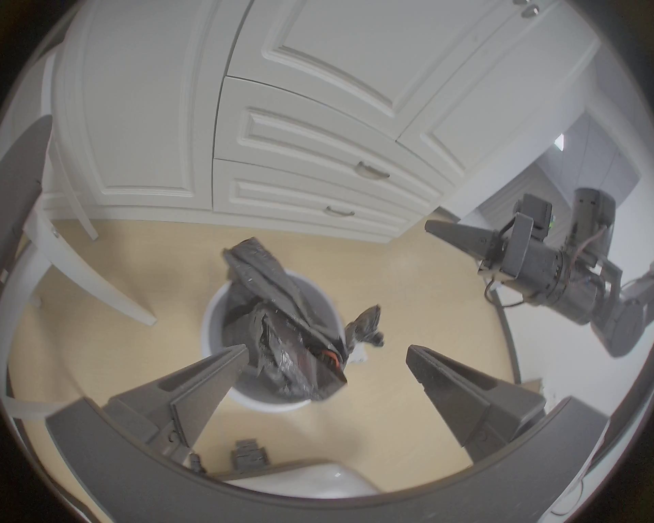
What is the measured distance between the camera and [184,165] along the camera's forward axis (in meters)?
0.31

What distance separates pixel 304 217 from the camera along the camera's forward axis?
582 millimetres

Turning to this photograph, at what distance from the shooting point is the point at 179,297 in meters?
0.39

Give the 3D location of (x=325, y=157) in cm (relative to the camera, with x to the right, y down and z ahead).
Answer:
(-0.2, -25.4, 39.1)

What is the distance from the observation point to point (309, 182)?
0.46m

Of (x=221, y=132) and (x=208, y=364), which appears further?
(x=221, y=132)

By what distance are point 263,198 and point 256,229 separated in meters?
0.15

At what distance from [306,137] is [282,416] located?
675 millimetres

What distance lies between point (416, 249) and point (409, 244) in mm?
70

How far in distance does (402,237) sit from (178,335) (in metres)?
1.16

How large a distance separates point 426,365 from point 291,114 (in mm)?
418

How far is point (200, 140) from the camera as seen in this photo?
27.3 cm

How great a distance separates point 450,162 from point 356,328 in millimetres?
589

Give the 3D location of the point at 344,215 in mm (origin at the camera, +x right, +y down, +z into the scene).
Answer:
(63, -163, 599)

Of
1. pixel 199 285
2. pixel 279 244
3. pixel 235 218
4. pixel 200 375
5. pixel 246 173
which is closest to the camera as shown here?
pixel 200 375

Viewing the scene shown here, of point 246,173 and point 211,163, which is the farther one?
point 246,173

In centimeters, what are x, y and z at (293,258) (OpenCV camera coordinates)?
(-11.5, -1.3, 61.3)

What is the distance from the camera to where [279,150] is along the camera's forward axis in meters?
0.35

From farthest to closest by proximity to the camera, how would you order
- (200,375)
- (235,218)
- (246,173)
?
(235,218), (246,173), (200,375)

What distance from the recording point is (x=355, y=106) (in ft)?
0.93

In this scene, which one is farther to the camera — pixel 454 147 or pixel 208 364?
pixel 454 147

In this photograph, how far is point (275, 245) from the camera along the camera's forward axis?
0.60 m

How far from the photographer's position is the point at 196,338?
365 mm
